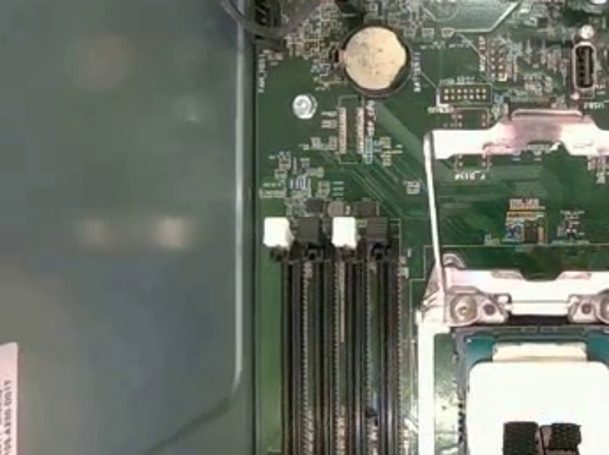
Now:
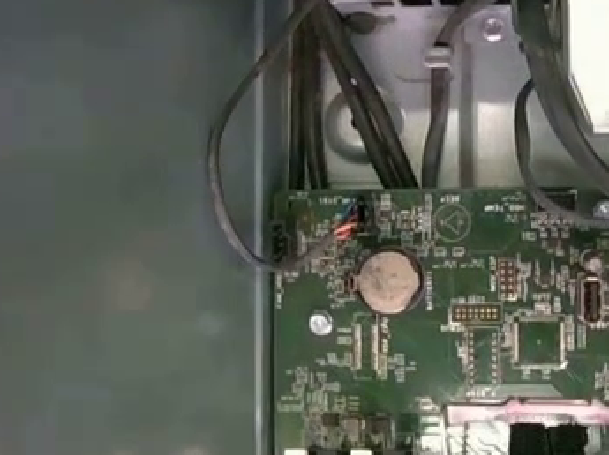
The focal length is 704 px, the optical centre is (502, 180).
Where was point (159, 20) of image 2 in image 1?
out of view
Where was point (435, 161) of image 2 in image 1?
out of view
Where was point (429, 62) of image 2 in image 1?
out of view
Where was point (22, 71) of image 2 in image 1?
out of view
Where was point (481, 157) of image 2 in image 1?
out of view
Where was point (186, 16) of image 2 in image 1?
out of view
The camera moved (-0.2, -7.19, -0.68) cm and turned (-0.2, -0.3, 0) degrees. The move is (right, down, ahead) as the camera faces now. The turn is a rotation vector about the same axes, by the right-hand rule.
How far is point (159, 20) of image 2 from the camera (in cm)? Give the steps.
Same point in image 1: out of view, so can't triangulate
Estimated depth ~ 16.7 cm
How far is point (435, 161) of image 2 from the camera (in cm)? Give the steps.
Same point in image 1: out of view, so can't triangulate
Estimated depth ~ 24.5 cm
